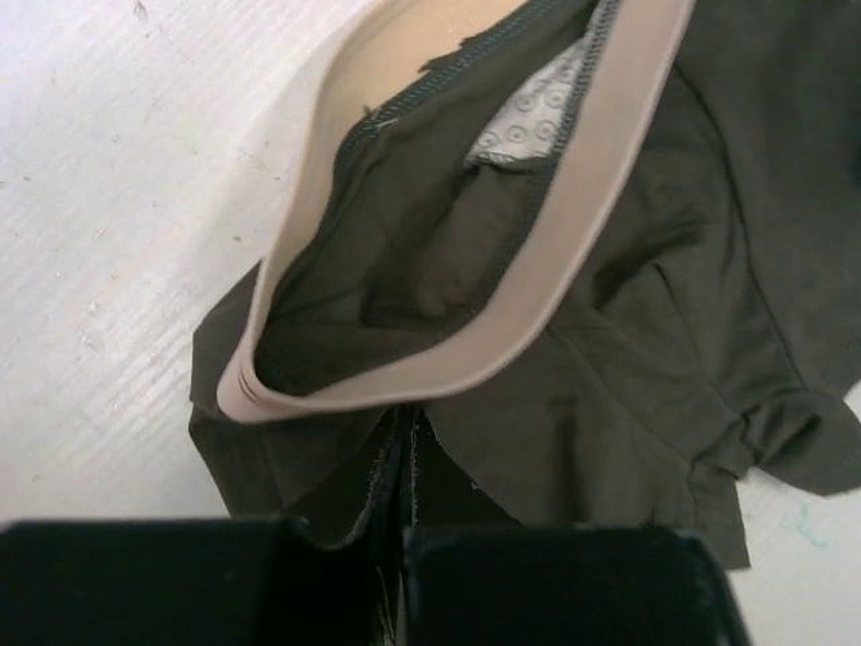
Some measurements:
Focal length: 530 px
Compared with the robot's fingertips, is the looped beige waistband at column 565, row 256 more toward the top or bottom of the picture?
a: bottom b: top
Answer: b
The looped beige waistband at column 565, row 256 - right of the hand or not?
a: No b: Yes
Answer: b
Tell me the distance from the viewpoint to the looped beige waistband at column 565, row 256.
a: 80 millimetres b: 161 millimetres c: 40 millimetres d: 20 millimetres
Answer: b
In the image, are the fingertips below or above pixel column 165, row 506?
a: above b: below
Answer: a
